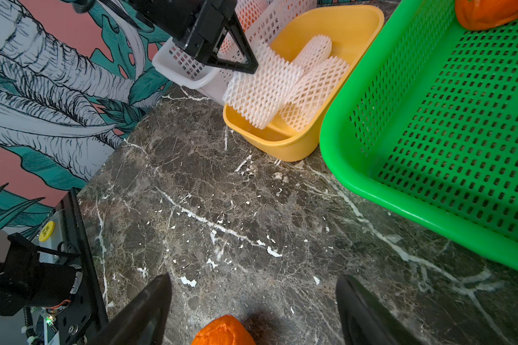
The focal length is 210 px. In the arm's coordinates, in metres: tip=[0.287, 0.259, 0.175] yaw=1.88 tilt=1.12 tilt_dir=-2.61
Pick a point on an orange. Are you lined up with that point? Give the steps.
Orange: at (224, 331)
Where the gripper would land if lowered straight down: (317, 305)
Offset right in the image ≈ -0.081 m
Offset up in the image ≈ -0.021 m
Image right, in the arm's axes = (cos(yaw), sin(yaw)) = (cos(1.88), sin(1.88)) = (-0.304, 0.953)
Image up, in the arm's axes = (-sin(yaw), cos(yaw)) = (-0.953, -0.304)
Move = offset right · image right + offset up · image up = -0.081 · (-0.304, 0.953) + (-0.021) · (-0.953, -0.304) = (0.045, -0.071) m
Goal = tip + move = (0.287, 0.259) + (0.045, -0.071) = (0.332, 0.188) m
Length of the move = √(0.045² + (-0.071)²) = 0.084 m
Lined up (within 0.02 m)? 0.084 ≥ 0.02, so no
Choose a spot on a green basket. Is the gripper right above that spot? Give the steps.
Green basket: at (434, 137)
Where the gripper would land if lowered straight down: (317, 305)
Offset right in the image ≈ 0.159 m
Offset up in the image ≈ 0.150 m
Image right, in the arm's axes = (cos(yaw), sin(yaw)) = (cos(1.88), sin(1.88)) = (-0.304, 0.953)
Image up, in the arm's axes = (-sin(yaw), cos(yaw)) = (-0.953, -0.304)
Move = offset right · image right + offset up · image up = 0.159 · (-0.304, 0.953) + 0.150 · (-0.953, -0.304) = (-0.191, 0.106) m
Goal = tip + move = (0.287, 0.259) + (-0.191, 0.106) = (0.096, 0.365) m
Length of the move = √((-0.191)² + 0.106²) = 0.218 m
Lined up (within 0.02 m)? 0.218 ≥ 0.02, so no
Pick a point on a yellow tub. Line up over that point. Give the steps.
Yellow tub: at (350, 23)
Where the gripper would land if lowered straight down: (317, 305)
Offset right in the image ≈ 0.122 m
Offset up in the image ≈ 0.345 m
Image right, in the arm's axes = (cos(yaw), sin(yaw)) = (cos(1.88), sin(1.88)) = (-0.304, 0.953)
Image up, in the arm's axes = (-sin(yaw), cos(yaw)) = (-0.953, -0.304)
Move = offset right · image right + offset up · image up = 0.122 · (-0.304, 0.953) + 0.345 · (-0.953, -0.304) = (-0.366, 0.011) m
Goal = tip + move = (0.287, 0.259) + (-0.366, 0.011) = (-0.079, 0.270) m
Length of the move = √((-0.366)² + 0.011²) = 0.366 m
Lined up to begin with (within 0.02 m)? 0.366 ≥ 0.02, so no
